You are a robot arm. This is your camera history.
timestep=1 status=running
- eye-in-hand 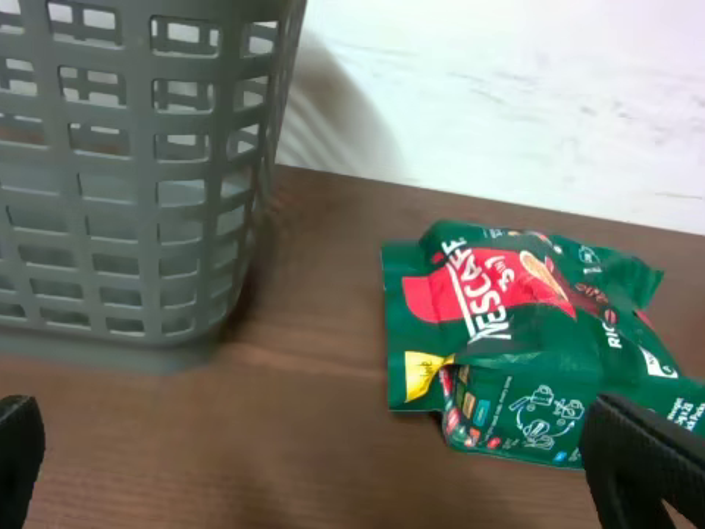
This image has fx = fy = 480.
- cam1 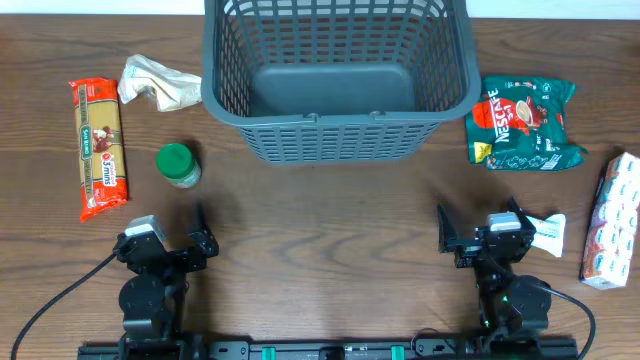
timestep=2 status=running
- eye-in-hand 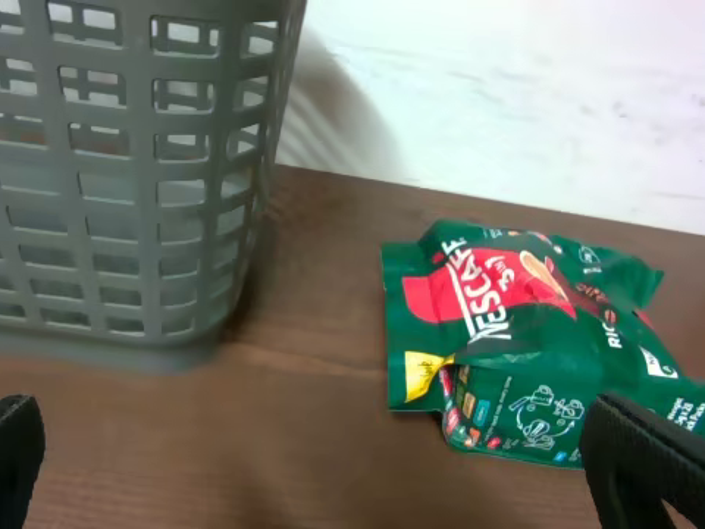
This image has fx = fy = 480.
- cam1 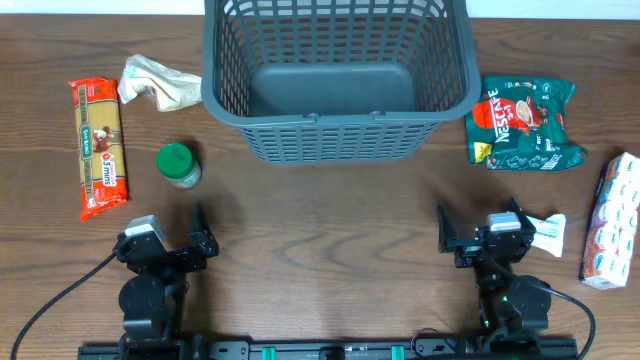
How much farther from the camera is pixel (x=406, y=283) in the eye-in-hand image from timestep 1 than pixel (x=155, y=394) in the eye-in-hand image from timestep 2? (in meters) 0.107 meters
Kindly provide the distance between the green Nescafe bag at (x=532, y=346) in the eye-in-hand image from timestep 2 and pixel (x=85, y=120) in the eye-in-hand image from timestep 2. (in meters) about 0.245 meters
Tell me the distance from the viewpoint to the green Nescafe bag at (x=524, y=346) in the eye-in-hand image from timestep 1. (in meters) about 0.275 meters
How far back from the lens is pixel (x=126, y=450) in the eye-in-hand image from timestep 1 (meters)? about 0.253 meters
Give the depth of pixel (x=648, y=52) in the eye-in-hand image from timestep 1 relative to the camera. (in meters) about 0.536 meters
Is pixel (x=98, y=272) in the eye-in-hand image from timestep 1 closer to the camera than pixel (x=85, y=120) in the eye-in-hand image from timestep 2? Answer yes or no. no
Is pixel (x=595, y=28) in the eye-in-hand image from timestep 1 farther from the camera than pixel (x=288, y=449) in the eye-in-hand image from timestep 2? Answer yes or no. yes
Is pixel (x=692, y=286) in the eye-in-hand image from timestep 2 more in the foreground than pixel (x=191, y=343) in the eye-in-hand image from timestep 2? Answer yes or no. no
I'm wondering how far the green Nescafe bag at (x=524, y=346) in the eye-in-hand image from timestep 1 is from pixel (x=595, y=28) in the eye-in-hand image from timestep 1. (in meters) about 0.422 meters
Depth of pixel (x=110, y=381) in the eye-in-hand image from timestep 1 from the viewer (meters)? about 0.285 meters
